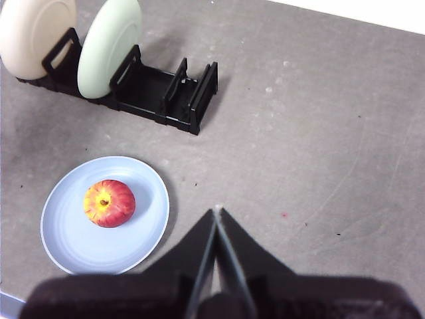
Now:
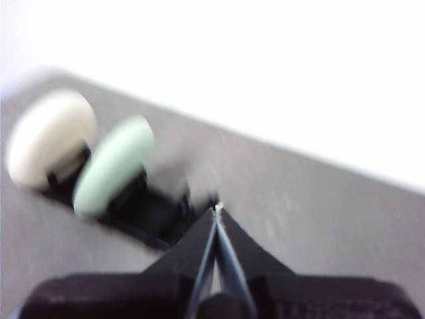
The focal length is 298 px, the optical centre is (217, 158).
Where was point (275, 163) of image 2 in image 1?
[271, 21]
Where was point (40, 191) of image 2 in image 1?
[40, 85]
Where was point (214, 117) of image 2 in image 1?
out of view
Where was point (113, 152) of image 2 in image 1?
[102, 30]
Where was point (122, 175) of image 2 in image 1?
[117, 55]
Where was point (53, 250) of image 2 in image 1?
[73, 136]
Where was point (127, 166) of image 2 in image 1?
[120, 45]
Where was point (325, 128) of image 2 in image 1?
out of view
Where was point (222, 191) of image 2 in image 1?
[219, 60]
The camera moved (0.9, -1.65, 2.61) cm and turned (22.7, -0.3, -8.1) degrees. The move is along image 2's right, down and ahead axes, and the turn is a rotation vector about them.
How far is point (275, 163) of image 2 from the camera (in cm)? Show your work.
In image 1: (271, 21)
Lens distortion: small
Without the rotation = (271, 21) rotated by (-22.7, 0.3, 8.1) degrees = (277, 155)
Disparity in y = 155 - 163 = -8 px, too small to triangulate
Depth ~ 74.5 cm
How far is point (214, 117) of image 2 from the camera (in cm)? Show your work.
In image 1: out of view, so can't triangulate
Depth ~ 86.4 cm
